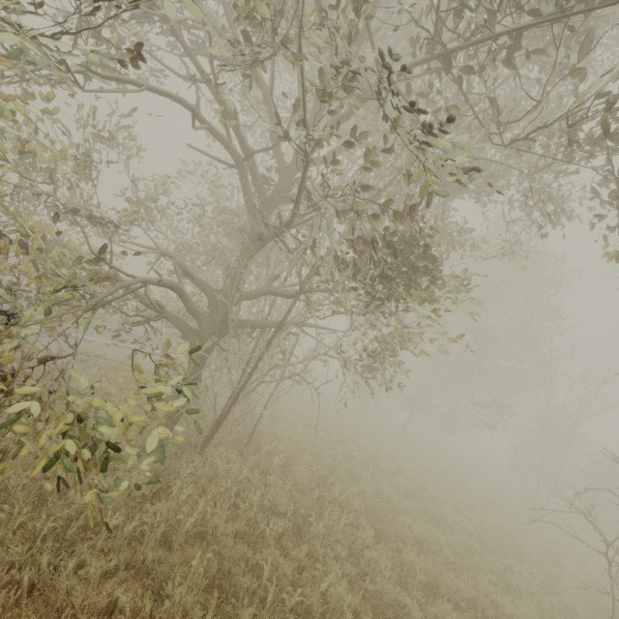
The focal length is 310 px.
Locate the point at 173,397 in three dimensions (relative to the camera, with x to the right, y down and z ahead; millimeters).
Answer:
(-1325, 853, 3018)

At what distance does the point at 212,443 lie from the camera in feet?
26.9

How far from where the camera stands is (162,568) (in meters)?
4.04

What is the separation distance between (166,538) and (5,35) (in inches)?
246

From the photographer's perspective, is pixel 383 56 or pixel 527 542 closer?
pixel 383 56

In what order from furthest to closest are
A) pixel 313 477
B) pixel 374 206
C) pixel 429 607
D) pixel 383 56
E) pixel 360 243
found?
pixel 313 477, pixel 374 206, pixel 429 607, pixel 360 243, pixel 383 56

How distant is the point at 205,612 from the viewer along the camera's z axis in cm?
372

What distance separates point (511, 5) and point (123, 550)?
804cm

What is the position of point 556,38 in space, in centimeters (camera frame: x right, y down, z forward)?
(390, -428, 489)

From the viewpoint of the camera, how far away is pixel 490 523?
12.4m

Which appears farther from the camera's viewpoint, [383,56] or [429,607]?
[429,607]

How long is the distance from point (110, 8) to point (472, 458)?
34045 millimetres

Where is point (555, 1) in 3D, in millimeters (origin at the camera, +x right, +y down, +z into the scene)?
(2127, -2661, 2674)

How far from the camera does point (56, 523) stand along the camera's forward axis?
392 centimetres

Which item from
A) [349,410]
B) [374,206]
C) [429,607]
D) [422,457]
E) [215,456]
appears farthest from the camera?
[349,410]

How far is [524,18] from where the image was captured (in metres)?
6.42

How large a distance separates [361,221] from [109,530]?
14.9ft

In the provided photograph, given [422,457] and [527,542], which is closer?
[527,542]

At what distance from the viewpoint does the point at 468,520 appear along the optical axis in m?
10.6

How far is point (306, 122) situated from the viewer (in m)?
3.96

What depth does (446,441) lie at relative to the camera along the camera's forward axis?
2966 cm

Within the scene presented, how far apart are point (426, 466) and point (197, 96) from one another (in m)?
19.5
